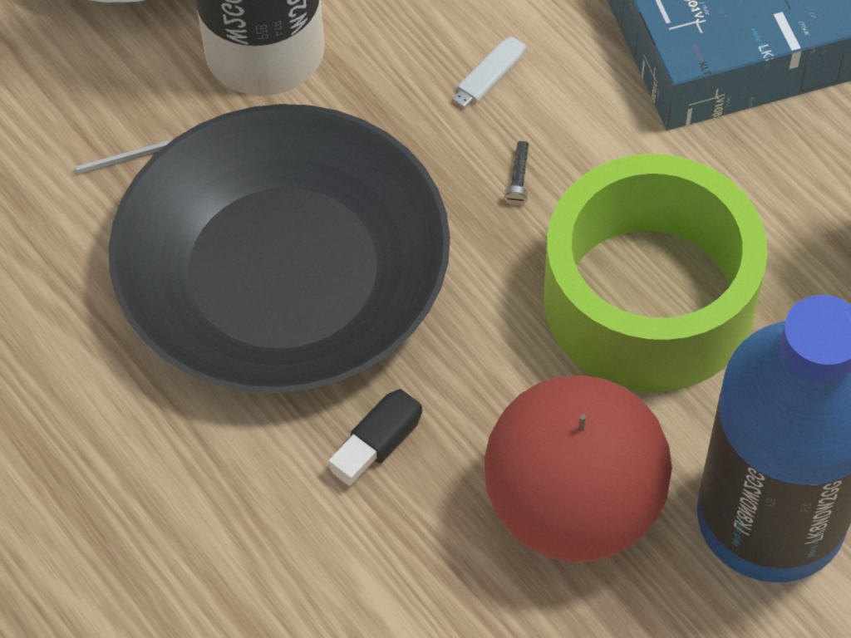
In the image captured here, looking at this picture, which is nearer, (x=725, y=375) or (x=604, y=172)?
(x=725, y=375)

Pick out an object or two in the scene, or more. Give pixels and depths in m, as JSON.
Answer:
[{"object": "plate", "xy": [279, 247], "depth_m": 1.005}, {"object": "bottle", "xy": [783, 447], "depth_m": 0.821}]

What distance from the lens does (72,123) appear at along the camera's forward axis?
104.8 cm

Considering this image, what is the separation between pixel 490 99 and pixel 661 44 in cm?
9.0

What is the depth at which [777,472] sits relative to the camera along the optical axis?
2.732 ft

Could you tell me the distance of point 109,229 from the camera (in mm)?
1016

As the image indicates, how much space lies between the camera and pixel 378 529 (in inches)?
36.80

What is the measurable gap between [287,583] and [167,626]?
0.06 meters

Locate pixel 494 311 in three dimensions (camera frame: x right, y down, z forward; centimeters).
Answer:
(3.2, -0.3, 99.0)

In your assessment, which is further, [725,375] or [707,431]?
[707,431]

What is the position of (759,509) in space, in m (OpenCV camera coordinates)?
(0.135, 0.077, 0.865)

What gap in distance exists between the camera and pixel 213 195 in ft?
3.33

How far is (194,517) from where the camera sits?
939 millimetres

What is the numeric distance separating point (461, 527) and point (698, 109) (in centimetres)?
24.4

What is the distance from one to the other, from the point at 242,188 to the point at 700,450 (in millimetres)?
252

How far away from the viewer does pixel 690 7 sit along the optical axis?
3.376 feet

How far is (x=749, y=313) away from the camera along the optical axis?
95.0cm

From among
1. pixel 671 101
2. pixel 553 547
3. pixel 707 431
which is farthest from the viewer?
pixel 671 101
